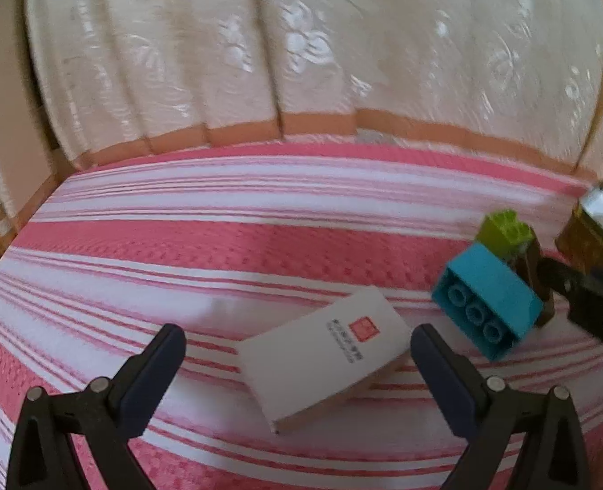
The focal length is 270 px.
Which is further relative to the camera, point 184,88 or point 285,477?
point 184,88

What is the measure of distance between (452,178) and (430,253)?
134mm

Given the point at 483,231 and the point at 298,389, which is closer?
the point at 298,389

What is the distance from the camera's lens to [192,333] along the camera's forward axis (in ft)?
0.48

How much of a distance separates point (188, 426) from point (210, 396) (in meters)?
0.02

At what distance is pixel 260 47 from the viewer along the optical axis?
23.4 cm

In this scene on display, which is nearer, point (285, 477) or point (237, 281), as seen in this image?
point (285, 477)

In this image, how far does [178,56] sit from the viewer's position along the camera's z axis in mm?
241

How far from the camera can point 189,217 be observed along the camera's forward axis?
0.23 m

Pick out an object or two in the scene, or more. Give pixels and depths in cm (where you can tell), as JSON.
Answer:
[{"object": "green brick", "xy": [505, 230], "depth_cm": 14.7}, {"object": "teal brick", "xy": [490, 301], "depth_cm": 11.8}, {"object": "tin", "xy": [590, 238]}, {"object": "red logo", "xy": [363, 329], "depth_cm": 11.9}]

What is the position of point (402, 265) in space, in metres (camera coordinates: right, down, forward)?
(0.070, 0.014, 0.179)

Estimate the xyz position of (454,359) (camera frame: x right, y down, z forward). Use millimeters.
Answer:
(52, 38, 76)

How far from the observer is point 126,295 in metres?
0.17

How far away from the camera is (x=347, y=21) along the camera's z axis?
23.4 centimetres

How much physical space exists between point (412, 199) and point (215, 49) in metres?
0.26

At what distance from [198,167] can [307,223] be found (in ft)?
0.54

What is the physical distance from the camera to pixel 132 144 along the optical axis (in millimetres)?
322

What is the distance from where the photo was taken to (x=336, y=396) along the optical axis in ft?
0.34
